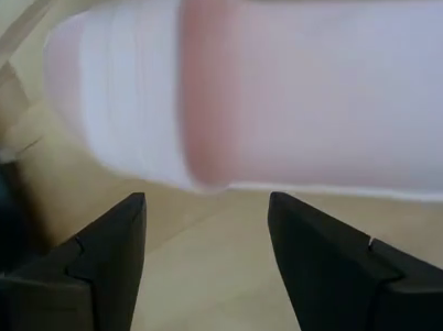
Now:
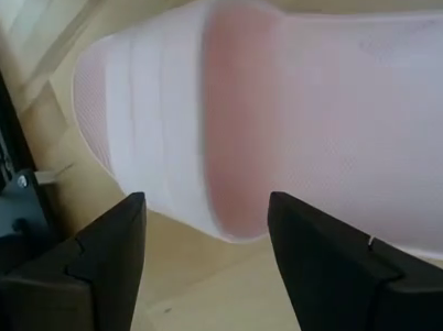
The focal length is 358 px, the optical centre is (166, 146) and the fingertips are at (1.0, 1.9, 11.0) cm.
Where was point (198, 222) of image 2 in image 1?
[175, 180]
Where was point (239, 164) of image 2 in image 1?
[209, 130]
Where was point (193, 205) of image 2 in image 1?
[171, 168]
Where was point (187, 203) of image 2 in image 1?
[166, 167]
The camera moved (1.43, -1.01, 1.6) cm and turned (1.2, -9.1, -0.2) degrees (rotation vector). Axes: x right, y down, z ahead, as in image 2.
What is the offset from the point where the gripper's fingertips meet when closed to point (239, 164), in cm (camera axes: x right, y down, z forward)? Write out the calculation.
Same point in image 1: (209, 130)
Lens distortion: small
Without the rotation = (209, 130) rotated by (-1.2, 9.1, 0.2) degrees = (268, 137)
Disparity in x = 268 − 239 = 29 px
Pixels from centre = 268 − 166 = 102 px
Depth = (focal length × move right − pixels from centre × move ahead) ÷ disparity = (358 × 1.43 − 102 × 1.6) ÷ 29 = (511.94 − 163.2) ÷ 29 = 348.74 ÷ 29 = 12.0 cm
Right of the camera = (x − centre x) × depth ÷ focal length = (239 − 166) × 12.0 ÷ 358 = 2.4 cm
Down from the camera = (y − centre y) × depth ÷ focal length = (164 − 146) × 12.0 ÷ 358 = 0.6 cm
From the fingertips = (right, down, depth) − fingertips = (2.4, 0.6, 12.0) − (1.0, 1.9, 11.0) = (1.4, -1.3, 1.0) cm
Between the fingers? maybe
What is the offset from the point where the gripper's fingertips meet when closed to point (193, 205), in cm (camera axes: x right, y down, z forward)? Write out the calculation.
Same point in image 1: (171, 168)
Lens distortion: small
Without the rotation = (171, 168) rotated by (-1.2, 9.1, 0.2) degrees = (228, 176)
Disparity in x = 228 − 193 = 35 px
Pixels from centre = 228 − 166 = 62 px
Depth = (focal length × move right − pixels from centre × move ahead) ÷ disparity = (358 × 1.43 − 62 × 1.6) ÷ 35 = (511.94 − 99.2) ÷ 35 = 412.74 ÷ 35 = 11.8 cm
Right of the camera = (x − centre x) × depth ÷ focal length = (193 − 166) × 11.8 ÷ 358 = 0.9 cm
Down from the camera = (y − centre y) × depth ÷ focal length = (205 − 146) × 11.8 ÷ 358 = 1.9 cm
From the fingertips = (right, down, depth) − fingertips = (0.9, 1.9, 11.8) − (1.0, 1.9, 11.0) = (-0.1, 0.0, 0.8) cm
Between the fingers? maybe
